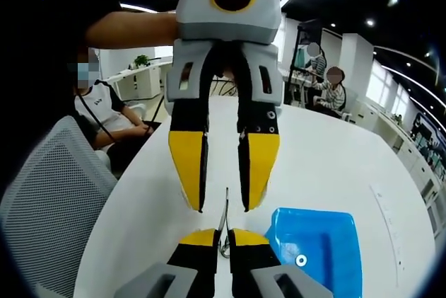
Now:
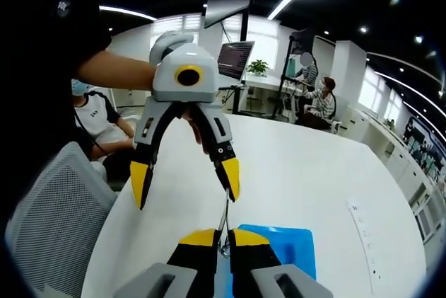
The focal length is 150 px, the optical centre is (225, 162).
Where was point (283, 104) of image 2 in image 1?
[292, 95]
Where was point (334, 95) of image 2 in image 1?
[344, 86]
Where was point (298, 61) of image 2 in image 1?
[306, 52]
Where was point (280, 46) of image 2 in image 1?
[287, 38]
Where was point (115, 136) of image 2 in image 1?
[120, 124]
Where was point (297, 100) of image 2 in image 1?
[307, 92]
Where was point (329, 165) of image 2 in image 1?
[349, 151]
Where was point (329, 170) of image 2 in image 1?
[349, 155]
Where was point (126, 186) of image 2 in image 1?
[129, 169]
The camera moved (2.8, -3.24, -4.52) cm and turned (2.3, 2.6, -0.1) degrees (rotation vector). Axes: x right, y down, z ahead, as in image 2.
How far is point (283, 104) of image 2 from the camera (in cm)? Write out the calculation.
In image 1: (292, 95)
Lens distortion: too large to triangulate
Depth ≈ 214.7 cm
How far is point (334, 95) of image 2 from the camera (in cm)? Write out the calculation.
In image 1: (344, 86)
Lens distortion: too large to triangulate
Depth ≈ 149.8 cm
